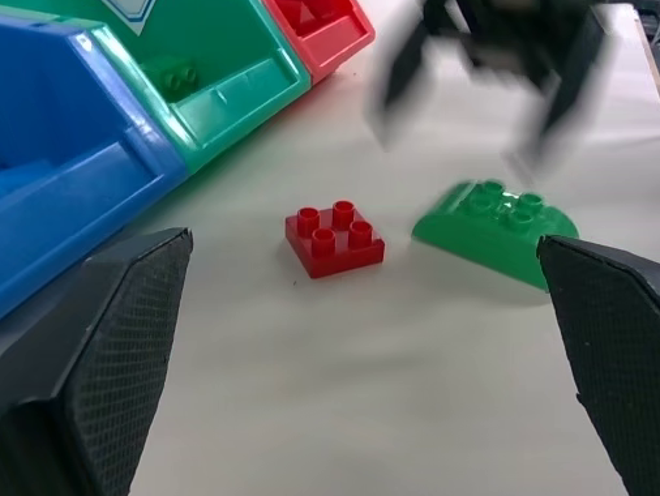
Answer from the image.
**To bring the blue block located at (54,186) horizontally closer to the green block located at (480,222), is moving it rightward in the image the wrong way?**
No.

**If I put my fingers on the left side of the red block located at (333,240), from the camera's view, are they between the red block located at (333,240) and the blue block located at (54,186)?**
Yes.

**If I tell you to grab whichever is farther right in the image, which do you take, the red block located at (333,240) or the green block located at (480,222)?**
The green block.

